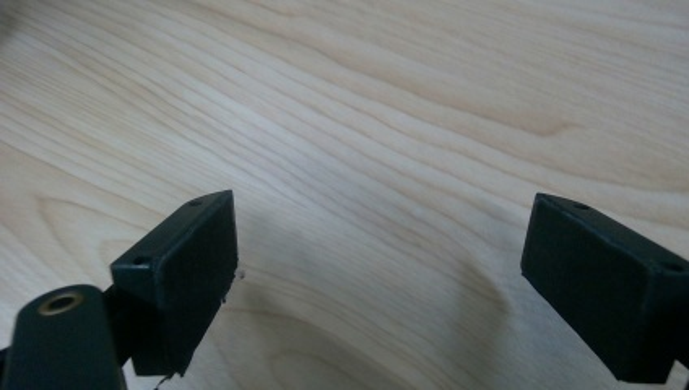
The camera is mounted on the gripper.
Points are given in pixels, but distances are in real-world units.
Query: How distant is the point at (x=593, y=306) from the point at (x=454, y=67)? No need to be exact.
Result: 12 cm
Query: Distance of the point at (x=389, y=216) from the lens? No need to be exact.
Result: 12 cm
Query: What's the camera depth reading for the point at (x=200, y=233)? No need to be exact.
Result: 7 cm
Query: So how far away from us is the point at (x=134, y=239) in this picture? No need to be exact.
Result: 11 cm
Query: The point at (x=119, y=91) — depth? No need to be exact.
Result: 15 cm
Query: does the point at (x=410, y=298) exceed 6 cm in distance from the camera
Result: Yes
